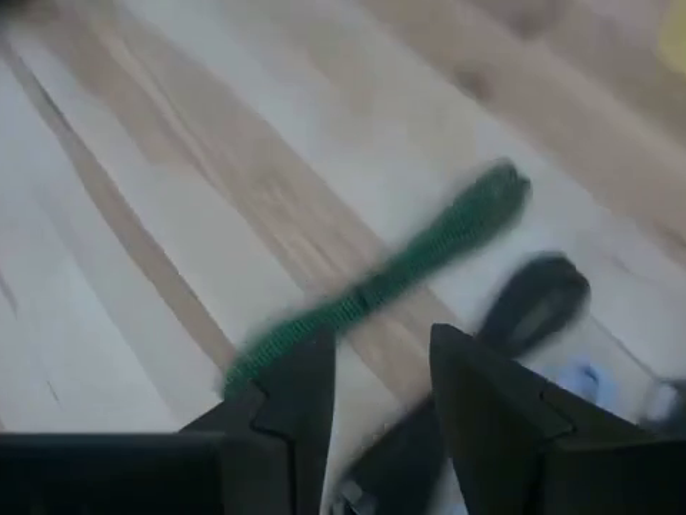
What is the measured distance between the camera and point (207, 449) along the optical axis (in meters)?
0.04

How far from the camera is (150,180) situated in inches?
10.46

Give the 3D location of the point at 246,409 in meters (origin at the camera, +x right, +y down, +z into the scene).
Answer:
(-0.014, 0.021, 0.065)

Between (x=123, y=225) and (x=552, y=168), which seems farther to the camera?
(x=123, y=225)

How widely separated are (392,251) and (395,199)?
0.03 meters

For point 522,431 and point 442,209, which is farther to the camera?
point 442,209

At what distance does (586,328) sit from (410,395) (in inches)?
3.28

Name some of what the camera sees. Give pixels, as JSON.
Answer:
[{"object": "green cable", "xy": [380, 279]}]

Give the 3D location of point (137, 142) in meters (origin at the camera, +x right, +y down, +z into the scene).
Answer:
(-0.122, -0.069, 0.275)

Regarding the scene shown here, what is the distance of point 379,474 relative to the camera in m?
0.18

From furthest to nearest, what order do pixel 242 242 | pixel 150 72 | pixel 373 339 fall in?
pixel 150 72 → pixel 242 242 → pixel 373 339

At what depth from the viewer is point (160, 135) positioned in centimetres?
27.4

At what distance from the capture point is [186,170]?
0.865 ft

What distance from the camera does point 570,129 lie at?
0.23 metres

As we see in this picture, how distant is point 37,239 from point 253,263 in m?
0.14

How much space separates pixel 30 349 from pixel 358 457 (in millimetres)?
188

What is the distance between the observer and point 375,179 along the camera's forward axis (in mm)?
242

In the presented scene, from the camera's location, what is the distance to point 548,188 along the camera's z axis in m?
0.23
